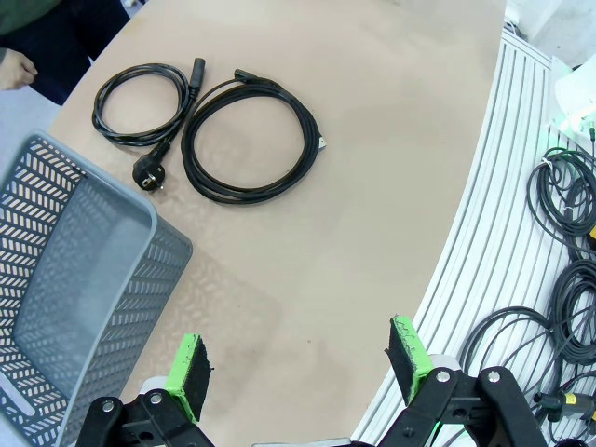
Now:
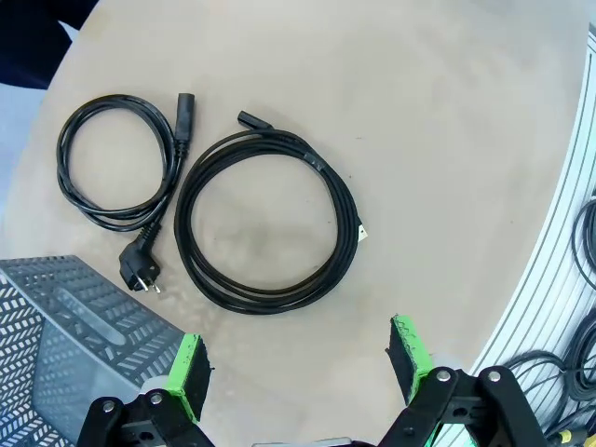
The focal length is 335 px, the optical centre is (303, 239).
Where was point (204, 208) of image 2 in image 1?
[205, 132]
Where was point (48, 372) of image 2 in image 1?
[40, 291]
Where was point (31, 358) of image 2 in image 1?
[28, 271]
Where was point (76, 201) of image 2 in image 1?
[104, 131]
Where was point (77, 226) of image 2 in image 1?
[101, 154]
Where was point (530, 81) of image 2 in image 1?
[450, 51]
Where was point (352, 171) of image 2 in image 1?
[314, 106]
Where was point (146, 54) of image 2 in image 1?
[172, 42]
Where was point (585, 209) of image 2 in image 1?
[536, 175]
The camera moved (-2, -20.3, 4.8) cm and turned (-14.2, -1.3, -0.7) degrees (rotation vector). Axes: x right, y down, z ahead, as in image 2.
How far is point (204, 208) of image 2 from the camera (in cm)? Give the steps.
In image 1: (205, 132)
Lens distortion: too large to triangulate
Depth by eye ≈ 31.2 cm
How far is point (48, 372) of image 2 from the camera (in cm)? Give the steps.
In image 1: (40, 291)
Lens distortion: too large to triangulate
Depth by eye ≈ 33.1 cm
